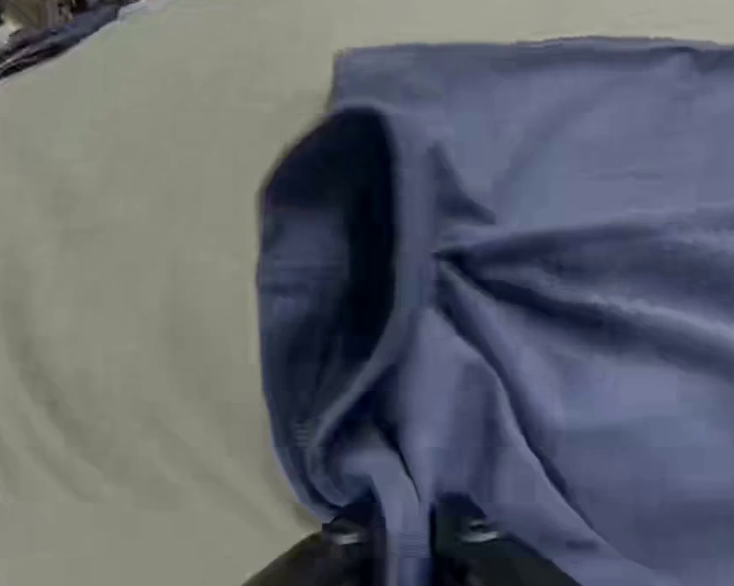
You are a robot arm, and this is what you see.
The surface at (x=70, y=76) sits 516 mm from the camera.
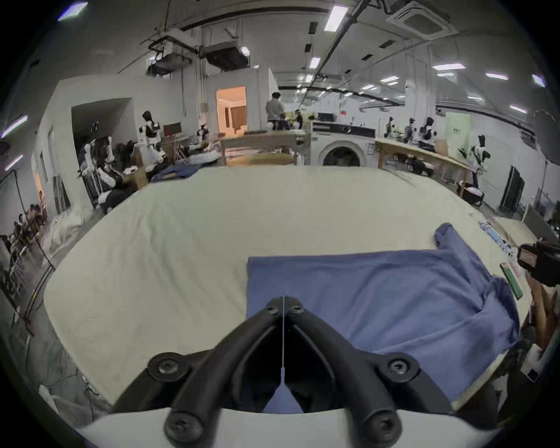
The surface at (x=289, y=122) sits 2392 mm from the camera.
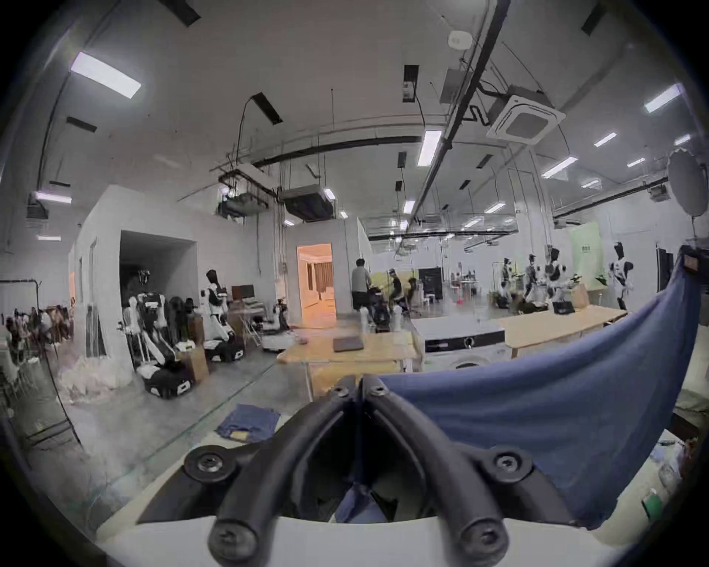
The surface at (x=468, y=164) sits 6334 mm from the camera.
